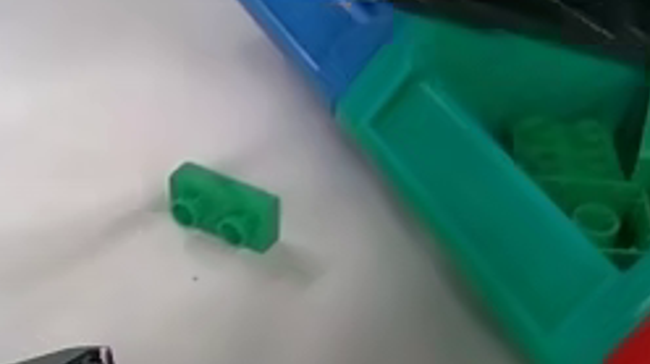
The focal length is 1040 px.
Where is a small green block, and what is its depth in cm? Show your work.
Location: (216, 205)
Endpoints: (171, 188), (279, 229)
Size in pixels = √((279 − 171)² + (229 − 188)²) = 116 px
True size ≈ 3.3 cm
Depth = focal length × true size ÷ size in pixels = 1040 × 3.3 ÷ 116 = 29.6 cm
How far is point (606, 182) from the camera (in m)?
0.30
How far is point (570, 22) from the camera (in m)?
0.17
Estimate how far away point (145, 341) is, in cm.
26.6
